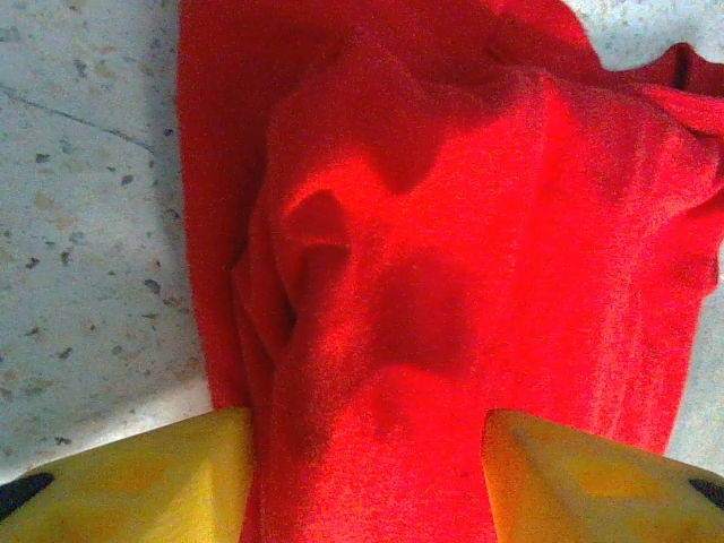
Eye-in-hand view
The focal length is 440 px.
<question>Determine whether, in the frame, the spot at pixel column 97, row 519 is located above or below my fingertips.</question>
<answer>below</answer>
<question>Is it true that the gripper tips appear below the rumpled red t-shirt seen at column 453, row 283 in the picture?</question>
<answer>yes</answer>
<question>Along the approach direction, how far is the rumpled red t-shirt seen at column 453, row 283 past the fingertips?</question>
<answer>2.1 cm</answer>
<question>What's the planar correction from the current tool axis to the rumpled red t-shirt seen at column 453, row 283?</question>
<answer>right: 1.9 cm / up: 2.5 cm</answer>
